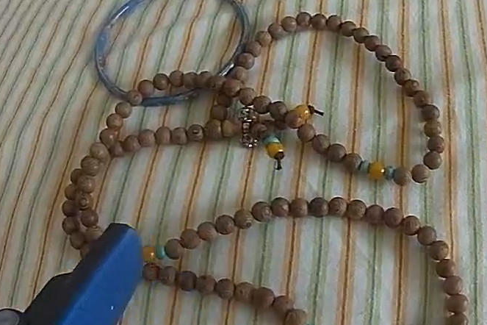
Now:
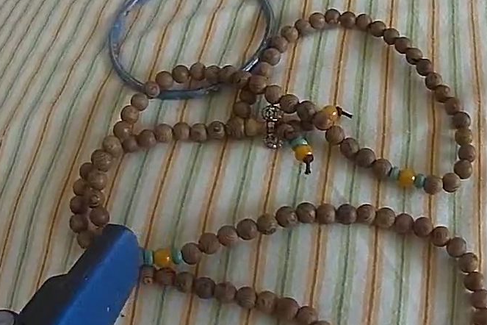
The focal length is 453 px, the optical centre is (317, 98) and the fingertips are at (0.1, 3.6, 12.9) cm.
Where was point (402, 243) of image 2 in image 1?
[374, 234]
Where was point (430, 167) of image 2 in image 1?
[400, 159]
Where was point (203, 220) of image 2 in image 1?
[185, 218]
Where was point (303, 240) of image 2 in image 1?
[279, 233]
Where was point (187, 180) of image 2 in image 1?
[169, 182]
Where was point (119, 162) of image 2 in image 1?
[106, 167]
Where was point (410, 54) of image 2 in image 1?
[379, 51]
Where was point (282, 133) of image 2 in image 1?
[256, 133]
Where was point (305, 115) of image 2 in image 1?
[277, 114]
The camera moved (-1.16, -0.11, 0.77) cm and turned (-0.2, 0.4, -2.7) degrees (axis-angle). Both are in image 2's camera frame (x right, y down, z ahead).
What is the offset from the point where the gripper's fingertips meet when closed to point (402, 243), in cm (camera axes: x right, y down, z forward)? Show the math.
In image 1: (374, 234)
Lens distortion: small
Corrected for the turn = (374, 234) rotated by (0.2, -0.4, 2.7) degrees = (364, 235)
Disparity in x = 364 − 402 = -38 px
Pixels from centre = 364 − 317 = 47 px
Depth = (focal length × move right − pixels from centre × move ahead) ÷ disparity = (453 × (-1.16) − 47 × 0.77) ÷ (-38) = (-525.48 − 36.19) ÷ (-38) = -561.67 ÷ (-38) = 14.8 cm
Right of the camera ≈ 2.9 cm
Down from the camera ≈ 5.0 cm
From the fingertips = (right, down, depth) − fingertips = (2.9, 5.0, 14.8) − (0.1, 3.6, 12.9) = (2.8, 1.4, 1.9) cm
Between the fingers? maybe
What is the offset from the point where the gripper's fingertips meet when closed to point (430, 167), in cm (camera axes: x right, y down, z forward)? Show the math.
In image 1: (400, 159)
Lens distortion: small
Corrected for the turn = (400, 159) rotated by (0.2, -0.4, 2.7) degrees = (394, 161)
Disparity in x = 394 − 430 = -36 px
Pixels from centre = 394 − 317 = 77 px
Depth = (focal length × move right − pixels from centre × move ahead) ÷ disparity = (453 × (-1.16) − 77 × 0.77) ÷ (-36) = (-525.48 − 59.29) ÷ (-36) = -584.77 ÷ (-36) = 16.2 cm
Right of the camera ≈ 4.2 cm
Down from the camera ≈ 2.5 cm
From the fingertips = (right, down, depth) − fingertips = (4.2, 2.5, 16.2) − (0.1, 3.6, 12.9) = (4.1, -1.1, 3.3) cm
Between the fingers? no
